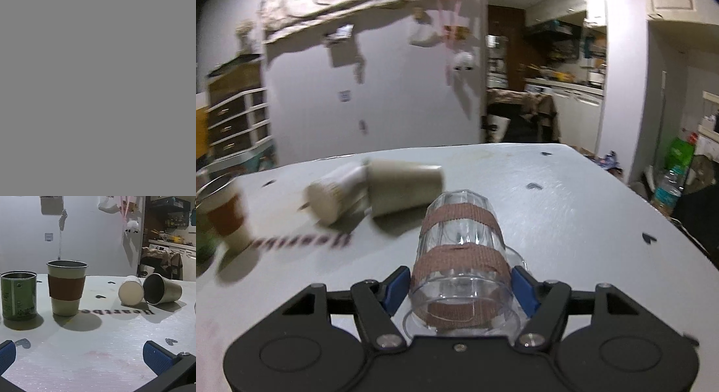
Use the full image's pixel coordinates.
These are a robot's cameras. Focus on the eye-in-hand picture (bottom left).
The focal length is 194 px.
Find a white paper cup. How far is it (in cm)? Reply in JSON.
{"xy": [131, 290], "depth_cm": 46.1}
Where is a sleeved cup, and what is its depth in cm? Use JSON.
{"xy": [66, 287], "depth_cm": 37.1}
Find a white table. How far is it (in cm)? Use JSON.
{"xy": [79, 341], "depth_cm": 30.8}
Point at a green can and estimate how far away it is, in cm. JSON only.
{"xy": [19, 298], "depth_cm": 34.7}
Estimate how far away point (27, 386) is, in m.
0.201
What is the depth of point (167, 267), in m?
1.497
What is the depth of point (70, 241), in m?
1.299
